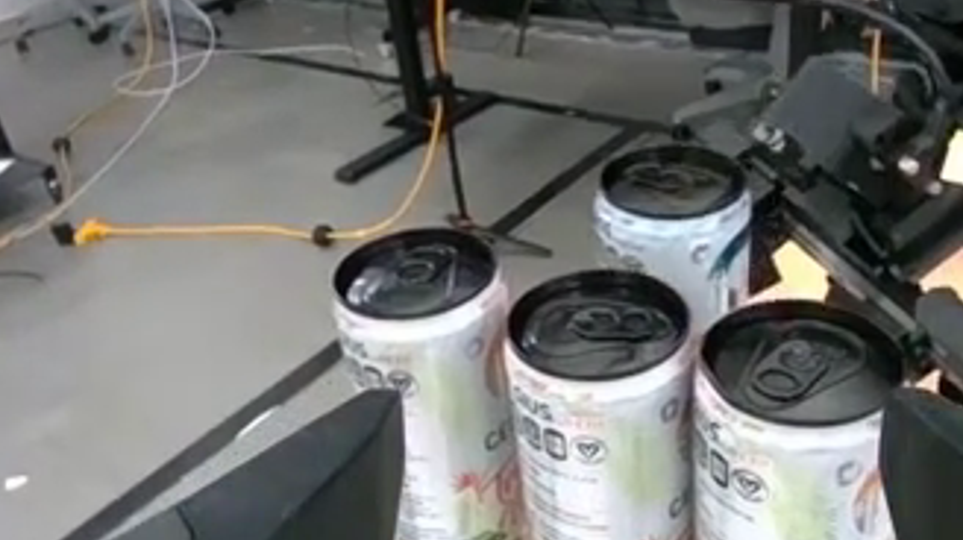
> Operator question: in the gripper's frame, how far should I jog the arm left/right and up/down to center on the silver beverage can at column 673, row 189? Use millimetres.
Shift 35 mm to the right and 39 mm down.
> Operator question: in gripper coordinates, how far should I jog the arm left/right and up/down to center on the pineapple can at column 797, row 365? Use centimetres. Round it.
To center the pineapple can at column 797, row 365 on the tool axis, the gripper moves 6 cm to the right and 6 cm down.
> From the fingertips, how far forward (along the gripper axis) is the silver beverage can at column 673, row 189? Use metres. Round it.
Roughly 0.24 m.
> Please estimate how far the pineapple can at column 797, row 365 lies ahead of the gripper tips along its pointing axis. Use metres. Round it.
Estimated 0.13 m.
